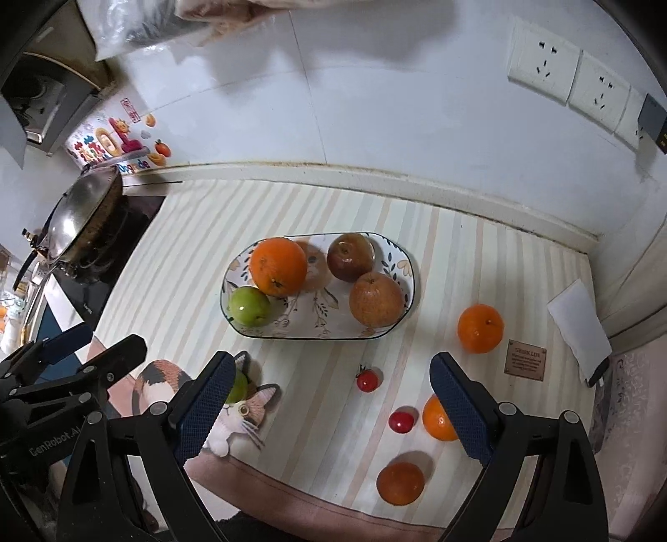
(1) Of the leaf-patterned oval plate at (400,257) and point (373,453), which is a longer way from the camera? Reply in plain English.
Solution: The leaf-patterned oval plate at (400,257) is the more distant one.
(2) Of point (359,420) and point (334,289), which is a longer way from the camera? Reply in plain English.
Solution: Point (334,289) is the more distant one.
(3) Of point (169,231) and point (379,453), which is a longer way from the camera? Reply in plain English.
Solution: Point (169,231) is the more distant one.
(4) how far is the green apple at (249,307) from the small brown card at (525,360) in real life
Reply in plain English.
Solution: My estimate is 39.0 centimeters.
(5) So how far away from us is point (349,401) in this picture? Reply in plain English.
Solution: 30.0 centimeters from the camera.
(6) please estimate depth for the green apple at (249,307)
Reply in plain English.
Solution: Roughly 32.0 centimeters.
